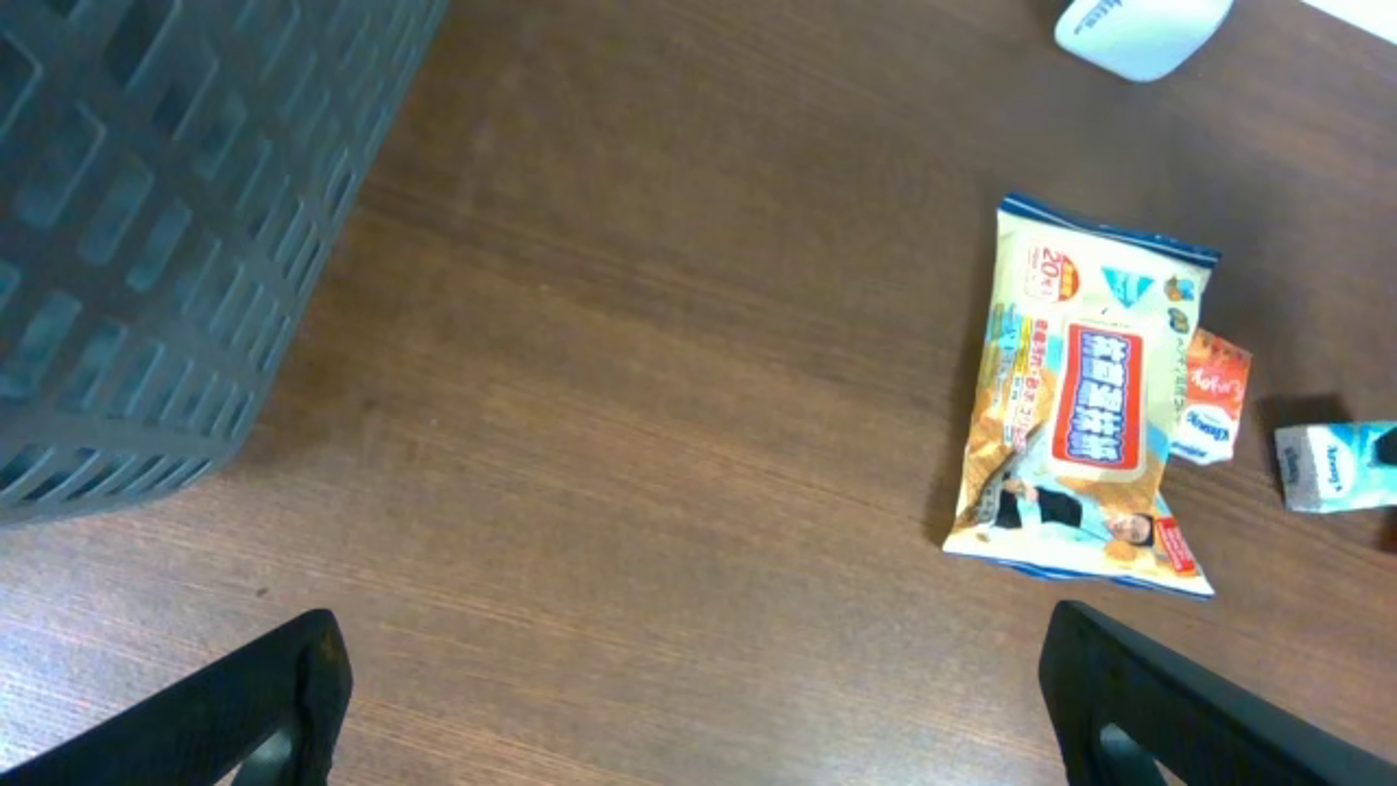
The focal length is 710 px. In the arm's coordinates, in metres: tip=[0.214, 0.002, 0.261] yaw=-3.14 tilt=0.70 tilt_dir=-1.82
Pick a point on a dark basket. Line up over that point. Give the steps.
Dark basket: at (197, 110)
Where the gripper would land: (583, 575)
Offset right in the picture ≈ -0.117 m
Offset up in the picture ≈ 0.125 m
Picture right, in the arm's axes = (cos(yaw), sin(yaw)) = (cos(-3.14), sin(-3.14)) = (-1.000, -0.002)
Picture up, in the arm's axes = (-sin(yaw), cos(yaw)) = (0.002, -1.000)
Move = offset right · picture right + offset up · picture up = -0.117 · (-1.000, -0.002) + 0.125 · (0.002, -1.000) = (0.117, -0.125) m
Goal = tip + move = (0.214, 0.002) + (0.117, -0.125) = (0.331, -0.123) m
Length of the move = √(0.117² + (-0.125)²) = 0.171 m
Already lined up (within 0.02 m)? 0.171 ≥ 0.02, so no
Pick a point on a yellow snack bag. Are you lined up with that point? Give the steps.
Yellow snack bag: at (1064, 516)
Where the gripper would land: (583, 575)
Offset right in the picture ≈ 0.253 m
Offset up in the picture ≈ 0.032 m
Picture right, in the arm's axes = (cos(yaw), sin(yaw)) = (cos(-3.14), sin(-3.14)) = (-1.000, -0.002)
Picture up, in the arm's axes = (-sin(yaw), cos(yaw)) = (0.002, -1.000)
Move = offset right · picture right + offset up · picture up = 0.253 · (-1.000, -0.002) + 0.032 · (0.002, -1.000) = (-0.253, -0.033) m
Goal = tip + move = (0.214, 0.002) + (-0.253, -0.033) = (-0.039, -0.031) m
Length of the move = √((-0.253)² + (-0.033)²) = 0.255 m
Lined up (within 0.02 m)? 0.255 ≥ 0.02, so no
